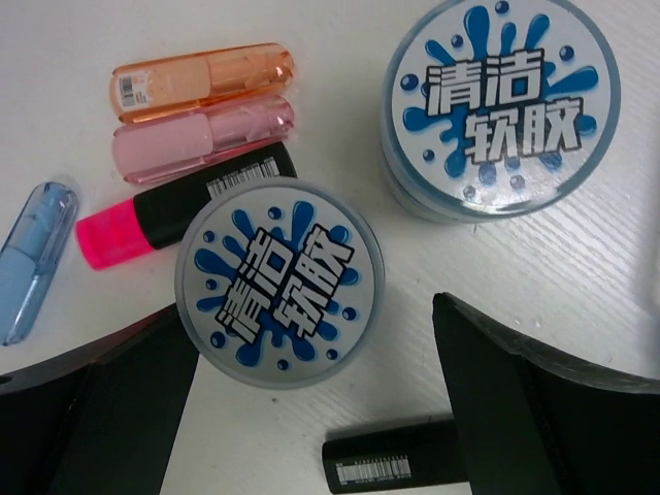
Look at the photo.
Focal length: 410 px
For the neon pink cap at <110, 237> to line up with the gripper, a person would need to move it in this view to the right.
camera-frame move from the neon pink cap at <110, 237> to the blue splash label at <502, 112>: 0.149 m to the right, 0.032 m up and 0.072 m back
